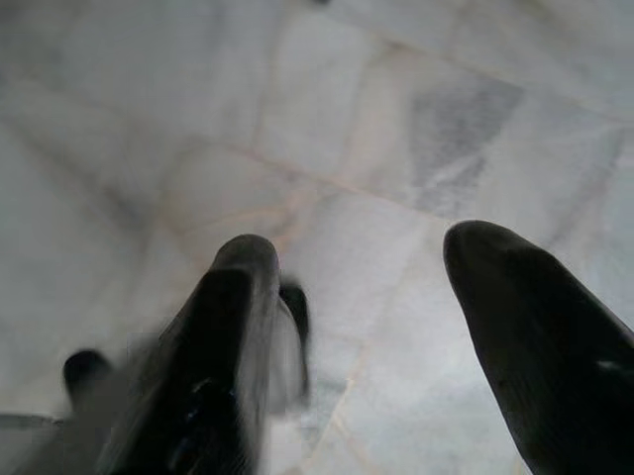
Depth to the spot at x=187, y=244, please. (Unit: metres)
0.631
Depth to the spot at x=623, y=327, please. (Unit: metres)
0.061
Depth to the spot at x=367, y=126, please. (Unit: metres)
0.641
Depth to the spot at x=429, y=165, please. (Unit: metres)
0.640
